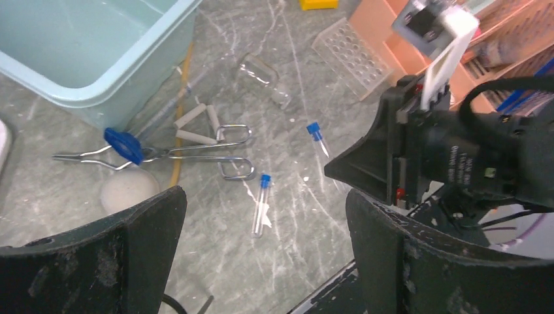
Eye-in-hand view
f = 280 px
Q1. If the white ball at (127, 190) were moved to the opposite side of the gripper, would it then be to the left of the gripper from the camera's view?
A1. No

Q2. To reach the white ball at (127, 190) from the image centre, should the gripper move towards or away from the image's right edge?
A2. Away from

